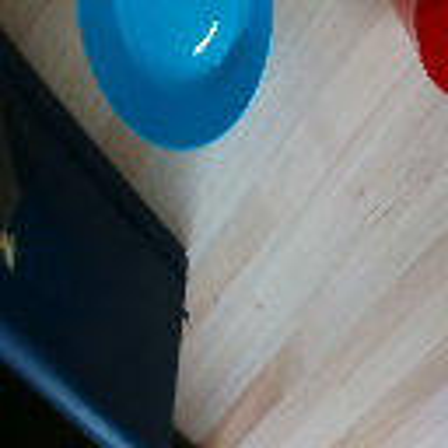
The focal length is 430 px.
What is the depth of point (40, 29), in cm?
29.7
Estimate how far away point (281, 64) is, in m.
0.308
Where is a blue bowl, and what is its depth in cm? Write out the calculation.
Pixel: (176, 68)
Endpoints: (96, 75), (260, 75)
Apparent size = 260 - 96 = 164 px
True size: about 10.8 cm
Depth = focal length * true size / apparent size = 430 * 10.8 / 164 = 28.3 cm
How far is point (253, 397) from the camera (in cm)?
41.5
